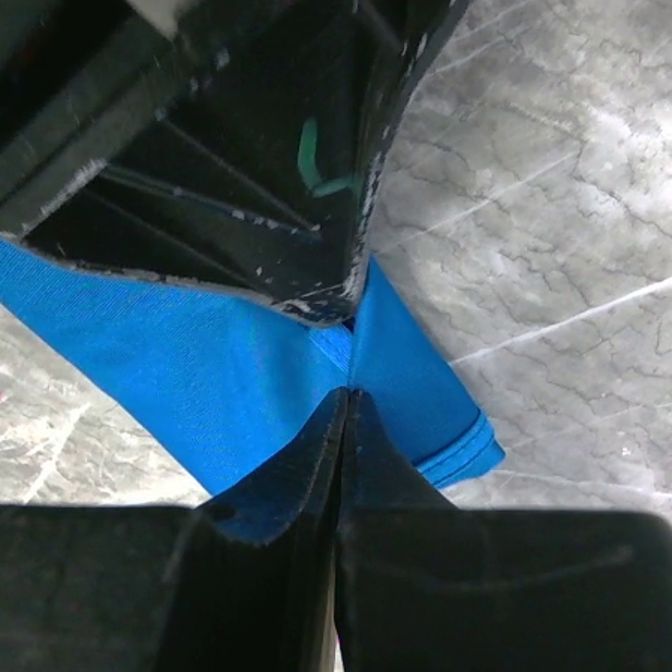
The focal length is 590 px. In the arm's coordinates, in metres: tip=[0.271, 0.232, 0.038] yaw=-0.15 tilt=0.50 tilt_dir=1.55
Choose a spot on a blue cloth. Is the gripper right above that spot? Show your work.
Blue cloth: pixel (216, 373)
Where the gripper would land: (358, 363)
Error right in the picture ≈ -0.039 m
Error up in the picture ≈ 0.001 m
Picture right, in the arm's axes = (cos(yaw), sin(yaw)) = (cos(-0.15), sin(-0.15)) = (0.989, -0.149)
Picture up, in the arm's axes = (-sin(yaw), cos(yaw)) = (0.149, 0.989)
Move = error right * picture right + error up * picture up = -0.039 * (0.989, -0.149) + 0.001 * (0.149, 0.989) = (-0.038, 0.007) m
Goal = tip + move = (0.271, 0.232) + (-0.038, 0.007) = (0.233, 0.239) m
Length of the move = sqrt((-0.038)^2 + 0.007^2) = 0.039 m
Lined up (within 0.02 m)? 0.039 >= 0.02, so no
